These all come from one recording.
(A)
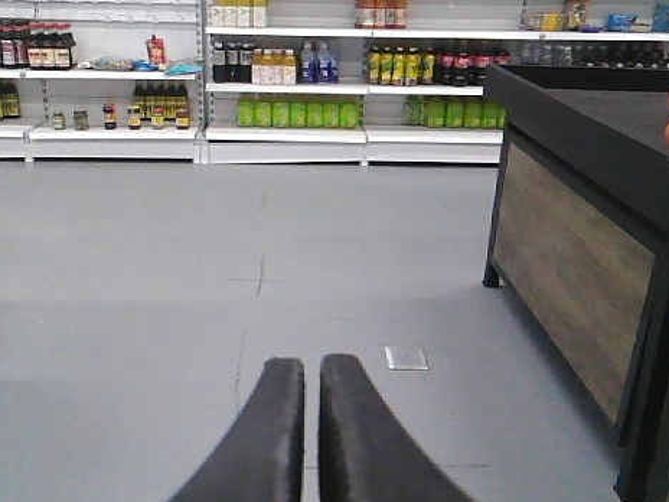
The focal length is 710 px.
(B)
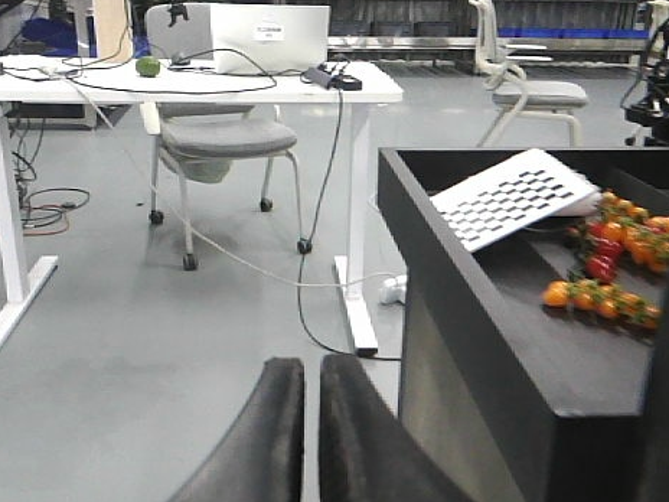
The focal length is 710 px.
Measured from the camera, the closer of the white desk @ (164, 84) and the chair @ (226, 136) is the white desk.
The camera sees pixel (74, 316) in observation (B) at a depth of 2.19 m.
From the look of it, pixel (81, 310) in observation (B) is 2.23 m from the camera.
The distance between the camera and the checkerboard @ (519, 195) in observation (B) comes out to 0.98 m.
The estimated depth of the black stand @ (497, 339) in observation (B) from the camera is 0.64 m.
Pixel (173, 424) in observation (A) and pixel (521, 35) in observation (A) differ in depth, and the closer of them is pixel (173, 424) in observation (A).
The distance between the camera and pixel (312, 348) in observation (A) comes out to 2.08 m.
